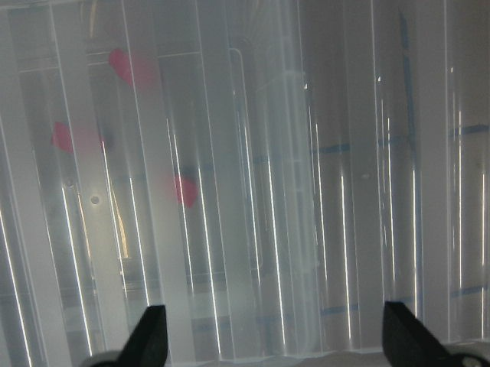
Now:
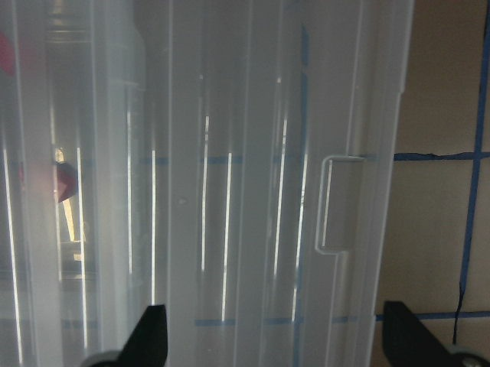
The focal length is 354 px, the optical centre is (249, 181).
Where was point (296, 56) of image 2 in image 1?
[397, 42]
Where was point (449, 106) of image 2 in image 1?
out of view
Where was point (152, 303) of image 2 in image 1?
[278, 296]
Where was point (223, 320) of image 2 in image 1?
[347, 306]
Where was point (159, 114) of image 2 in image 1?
[272, 111]
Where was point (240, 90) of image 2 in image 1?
[347, 80]
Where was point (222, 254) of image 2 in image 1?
[341, 240]
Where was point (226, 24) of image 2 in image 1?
[329, 20]
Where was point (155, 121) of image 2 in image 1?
[269, 118]
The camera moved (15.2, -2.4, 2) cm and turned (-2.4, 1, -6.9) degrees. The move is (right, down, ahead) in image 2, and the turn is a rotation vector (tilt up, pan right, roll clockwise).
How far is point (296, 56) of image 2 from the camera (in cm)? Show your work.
Same point in image 1: (397, 42)
Lens distortion: small
With the camera's turn undone = (397, 42) rotated by (2.4, -1, 6.9) degrees = (409, 45)
Parallax in x = 409 - 296 = 113 px
Pixels from centre = 409 - 249 = 160 px
Depth = (focal length * move right - pixels from centre * move ahead) / parallax = (354 * 15.2 - 160 * 2) / 113 = (5380.8 - 320) / 113 = 5060.8 / 113 = 44.8 cm
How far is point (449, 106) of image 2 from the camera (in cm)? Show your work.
Same point in image 1: out of view, so can't triangulate
Depth ≈ 46.6 cm
